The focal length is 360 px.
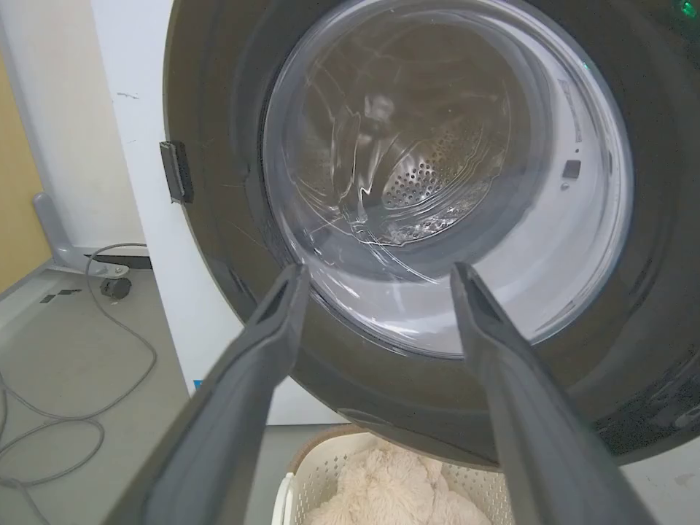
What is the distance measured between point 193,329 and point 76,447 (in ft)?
1.129

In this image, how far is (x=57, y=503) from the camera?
1.784 ft

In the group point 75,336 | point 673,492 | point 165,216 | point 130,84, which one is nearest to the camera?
point 130,84

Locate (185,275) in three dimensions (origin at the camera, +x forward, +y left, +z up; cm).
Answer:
(45.7, 20.1, -1.6)

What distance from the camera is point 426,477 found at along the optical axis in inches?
17.00

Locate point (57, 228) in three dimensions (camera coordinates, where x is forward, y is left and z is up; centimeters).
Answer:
(96.7, 75.3, 8.8)

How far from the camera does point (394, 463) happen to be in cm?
42.6

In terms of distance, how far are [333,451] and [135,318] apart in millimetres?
661

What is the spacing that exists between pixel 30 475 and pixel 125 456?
13.7cm

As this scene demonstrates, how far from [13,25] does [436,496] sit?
46.66 inches

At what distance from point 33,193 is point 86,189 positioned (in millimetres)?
106

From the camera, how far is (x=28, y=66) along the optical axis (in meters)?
0.800

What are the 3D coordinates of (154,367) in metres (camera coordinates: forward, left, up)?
(0.766, 0.397, -0.215)

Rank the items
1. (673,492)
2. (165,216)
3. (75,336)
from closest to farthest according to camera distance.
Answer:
(165,216)
(673,492)
(75,336)

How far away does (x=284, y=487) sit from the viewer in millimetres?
410

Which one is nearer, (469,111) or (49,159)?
(469,111)

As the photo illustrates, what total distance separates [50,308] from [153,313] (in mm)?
266

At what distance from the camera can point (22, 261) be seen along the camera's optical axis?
0.889m

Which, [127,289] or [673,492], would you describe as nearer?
[673,492]

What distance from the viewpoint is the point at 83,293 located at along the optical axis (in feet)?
3.253

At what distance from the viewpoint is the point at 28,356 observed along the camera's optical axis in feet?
2.606

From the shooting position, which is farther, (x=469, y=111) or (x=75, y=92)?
(x=75, y=92)

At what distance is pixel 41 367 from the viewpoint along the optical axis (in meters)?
0.769
